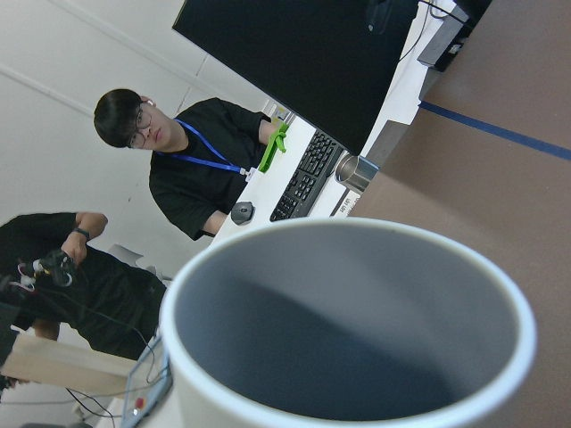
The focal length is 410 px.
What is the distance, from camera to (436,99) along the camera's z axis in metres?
0.58

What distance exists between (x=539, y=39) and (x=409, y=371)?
0.50 metres

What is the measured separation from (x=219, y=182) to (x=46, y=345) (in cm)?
76.8

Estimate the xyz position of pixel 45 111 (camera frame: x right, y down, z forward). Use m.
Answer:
(-1.223, -0.512, 2.091)

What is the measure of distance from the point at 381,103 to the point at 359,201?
6.18 inches

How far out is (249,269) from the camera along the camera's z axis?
5.33 inches

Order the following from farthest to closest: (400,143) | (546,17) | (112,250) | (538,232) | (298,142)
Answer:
1. (112,250)
2. (298,142)
3. (400,143)
4. (546,17)
5. (538,232)

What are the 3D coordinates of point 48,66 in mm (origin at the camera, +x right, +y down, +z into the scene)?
(-1180, -725, 2038)

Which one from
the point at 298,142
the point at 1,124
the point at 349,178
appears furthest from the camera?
the point at 1,124

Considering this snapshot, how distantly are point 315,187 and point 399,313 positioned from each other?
0.79 m

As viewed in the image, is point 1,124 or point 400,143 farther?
point 1,124

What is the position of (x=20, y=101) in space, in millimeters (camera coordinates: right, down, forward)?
(-1320, -552, 2035)

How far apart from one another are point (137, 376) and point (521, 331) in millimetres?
1427

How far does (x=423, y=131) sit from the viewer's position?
22.88 inches

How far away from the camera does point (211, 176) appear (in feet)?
4.77

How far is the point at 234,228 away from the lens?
49.29 inches

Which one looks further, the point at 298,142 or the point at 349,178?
the point at 298,142

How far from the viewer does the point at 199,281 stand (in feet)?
0.39

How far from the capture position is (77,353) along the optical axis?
1365 millimetres

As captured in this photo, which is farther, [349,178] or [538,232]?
[349,178]

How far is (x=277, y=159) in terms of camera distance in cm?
120.0

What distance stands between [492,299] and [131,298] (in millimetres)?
1738

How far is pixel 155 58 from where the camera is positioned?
7.243 ft
